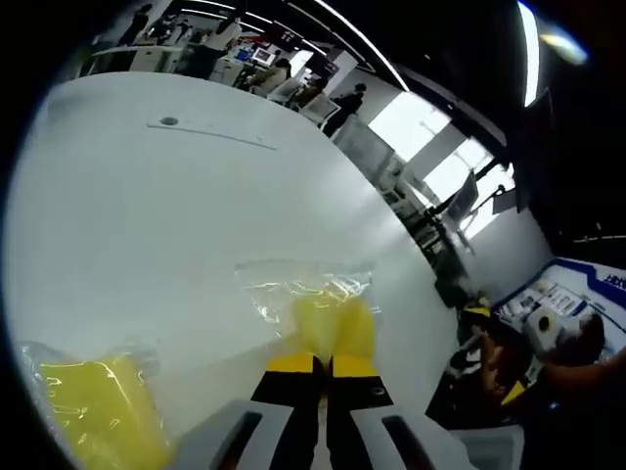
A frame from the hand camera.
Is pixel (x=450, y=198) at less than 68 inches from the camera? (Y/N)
Y.
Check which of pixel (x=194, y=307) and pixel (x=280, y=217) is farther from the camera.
pixel (x=280, y=217)
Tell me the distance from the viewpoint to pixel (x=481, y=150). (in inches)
113.6
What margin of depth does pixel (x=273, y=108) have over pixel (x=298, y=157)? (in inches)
8.3
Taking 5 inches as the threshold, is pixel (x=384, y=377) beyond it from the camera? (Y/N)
Y.
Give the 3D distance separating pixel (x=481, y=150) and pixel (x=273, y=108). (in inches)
171.3
